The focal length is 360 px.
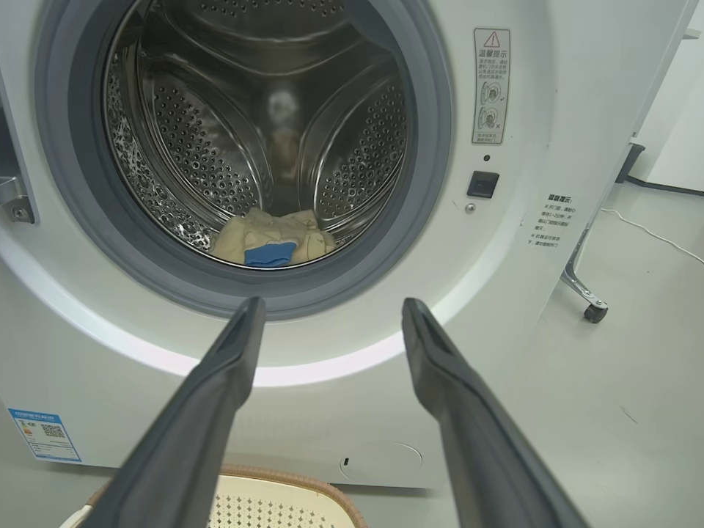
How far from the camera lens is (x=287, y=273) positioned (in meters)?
0.381

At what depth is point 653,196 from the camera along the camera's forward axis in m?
2.569

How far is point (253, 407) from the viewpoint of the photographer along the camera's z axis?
401mm

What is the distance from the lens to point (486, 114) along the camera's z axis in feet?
0.893

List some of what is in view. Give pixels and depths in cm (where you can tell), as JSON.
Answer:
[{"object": "clothes", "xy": [273, 237], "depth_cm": 47.1}, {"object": "steel drum", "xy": [257, 110]}, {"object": "grey gasket", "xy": [75, 182], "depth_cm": 27.3}]

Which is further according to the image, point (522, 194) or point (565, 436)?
point (565, 436)

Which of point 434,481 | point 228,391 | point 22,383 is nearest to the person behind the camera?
point 228,391

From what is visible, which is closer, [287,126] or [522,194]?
[522,194]

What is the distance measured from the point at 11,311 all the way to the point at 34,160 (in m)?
0.156

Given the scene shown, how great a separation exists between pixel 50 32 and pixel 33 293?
223mm

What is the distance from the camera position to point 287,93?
546 mm

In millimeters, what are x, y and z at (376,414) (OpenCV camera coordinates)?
(28, 175, 421)

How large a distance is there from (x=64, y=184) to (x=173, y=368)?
0.676 ft

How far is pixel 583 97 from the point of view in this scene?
0.255m

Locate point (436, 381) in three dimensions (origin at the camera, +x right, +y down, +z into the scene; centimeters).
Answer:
(1.9, 2.6, 8.1)

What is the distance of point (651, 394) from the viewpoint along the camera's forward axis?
80.3cm

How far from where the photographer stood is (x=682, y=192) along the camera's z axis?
2.882 m

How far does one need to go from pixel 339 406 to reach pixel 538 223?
0.279m
